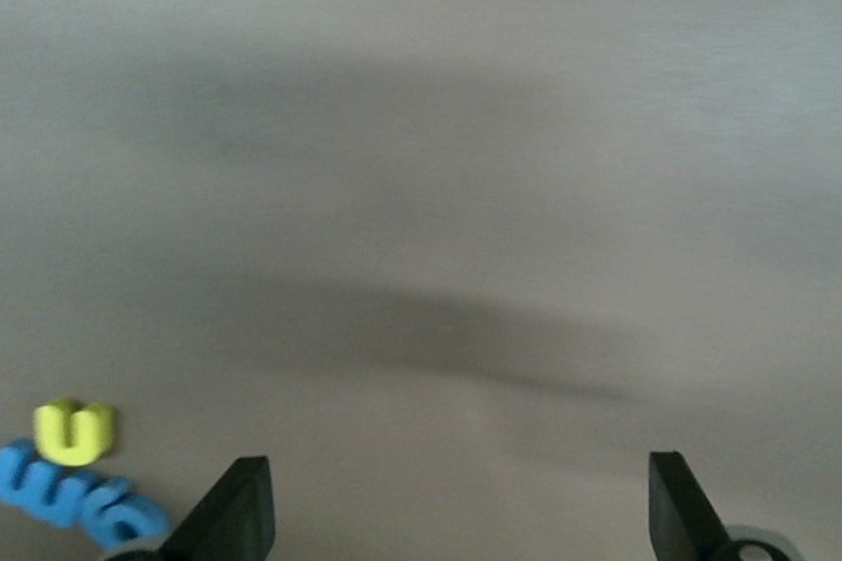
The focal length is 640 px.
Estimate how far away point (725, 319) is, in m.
0.22
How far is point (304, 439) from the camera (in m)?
0.24
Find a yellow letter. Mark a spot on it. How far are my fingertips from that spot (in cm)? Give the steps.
Where the fingertips would meet: pixel (461, 463), depth ≈ 16.4 cm
Yellow letter: pixel (73, 438), depth ≈ 24.7 cm
Forward = object depth - fingertip depth = 24.7 - 16.4 = 8.3 cm
Right of the fingertips ≈ -15.7 cm
Down from the fingertips ≈ 2.1 cm
Straight-line distance = √(forward² + right² + down²) = √(8.3² + (-15.7)² + 2.1²) = 17.9 cm
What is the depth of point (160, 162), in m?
0.23
